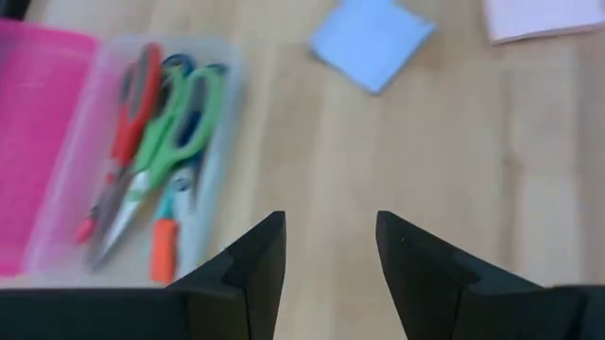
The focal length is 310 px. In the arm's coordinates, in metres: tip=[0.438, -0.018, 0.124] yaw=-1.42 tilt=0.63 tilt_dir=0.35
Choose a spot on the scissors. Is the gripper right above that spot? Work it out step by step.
Scissors: at (155, 123)
Where the gripper would land: (343, 242)
Gap right in the picture ≈ -0.143 m
Gap up in the picture ≈ 0.092 m
Picture right, in the arm's axes = (cos(yaw), sin(yaw)) = (cos(-1.42), sin(-1.42)) = (0.150, -0.989)
Picture up, in the arm's axes = (-sin(yaw), cos(yaw)) = (0.989, 0.150)
Move = gap right × picture right + gap up × picture up = -0.143 × (0.150, -0.989) + 0.092 × (0.989, 0.150) = (0.070, 0.155) m
New position = tip + move = (0.438, -0.018) + (0.070, 0.155) = (0.508, 0.137) m
Length of the move = √(0.070² + 0.155²) = 0.170 m
Lined up (within 0.02 m)? 0.170 ≥ 0.02, so no
